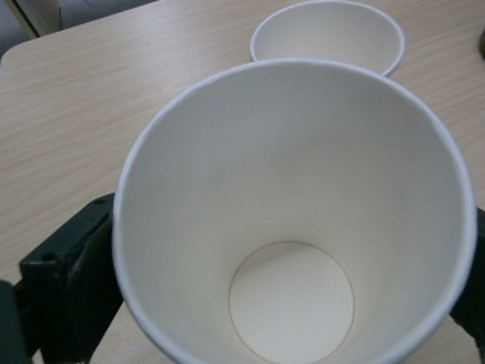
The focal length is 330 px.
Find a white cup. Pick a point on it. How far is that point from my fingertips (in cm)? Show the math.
Where the fingertips would meet: at (275, 204), depth ≈ 11.4 cm
White cup: at (297, 244), depth ≈ 16.7 cm
Ahead = object depth − fingertip depth = 16.7 − 11.4 = 5.3 cm
Right of the fingertips ≈ 1.6 cm
Down from the fingertips ≈ 2.4 cm
Straight-line distance = √(ahead² + right² + down²) = √(5.3² + 1.6² + 2.4²) = 6.0 cm
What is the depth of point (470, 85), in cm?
25.5
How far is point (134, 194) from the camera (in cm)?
7.8
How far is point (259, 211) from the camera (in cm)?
14.5
